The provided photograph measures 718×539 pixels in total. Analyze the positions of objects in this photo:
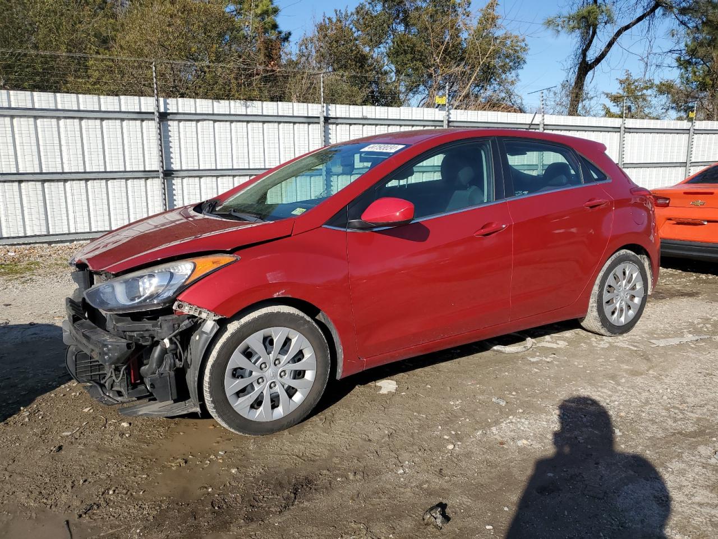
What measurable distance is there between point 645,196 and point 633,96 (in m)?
25.4

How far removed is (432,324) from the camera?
12.5 feet

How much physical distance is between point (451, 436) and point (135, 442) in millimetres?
1784

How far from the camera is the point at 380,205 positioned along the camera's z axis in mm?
3479

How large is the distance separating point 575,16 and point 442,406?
70.2ft

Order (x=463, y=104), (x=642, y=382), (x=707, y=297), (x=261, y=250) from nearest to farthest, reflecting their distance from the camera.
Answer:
(x=261, y=250) → (x=642, y=382) → (x=707, y=297) → (x=463, y=104)

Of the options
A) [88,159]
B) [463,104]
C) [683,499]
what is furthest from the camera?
[463,104]

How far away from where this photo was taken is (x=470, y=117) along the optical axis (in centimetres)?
1223

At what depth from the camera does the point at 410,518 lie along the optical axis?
2627mm

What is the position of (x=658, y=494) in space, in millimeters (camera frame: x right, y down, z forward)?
(1413, 1059, 2779)

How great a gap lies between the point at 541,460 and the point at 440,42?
21.3 meters

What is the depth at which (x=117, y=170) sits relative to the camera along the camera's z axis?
943 cm

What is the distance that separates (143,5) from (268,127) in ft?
42.9

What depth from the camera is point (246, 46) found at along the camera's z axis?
20.1 metres

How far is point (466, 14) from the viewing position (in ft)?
70.2

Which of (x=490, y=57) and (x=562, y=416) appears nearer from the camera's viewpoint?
(x=562, y=416)

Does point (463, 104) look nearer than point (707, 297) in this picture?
No

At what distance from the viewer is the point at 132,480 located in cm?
295

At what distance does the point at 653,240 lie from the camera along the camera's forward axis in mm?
5031

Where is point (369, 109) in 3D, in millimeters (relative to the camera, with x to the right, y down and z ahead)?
(196, -3023, 11133)

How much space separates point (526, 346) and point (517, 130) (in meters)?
1.72

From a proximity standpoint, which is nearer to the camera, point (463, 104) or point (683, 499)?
point (683, 499)

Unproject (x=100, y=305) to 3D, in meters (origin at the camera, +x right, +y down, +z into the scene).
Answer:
(-1.35, 0.19, 3.09)
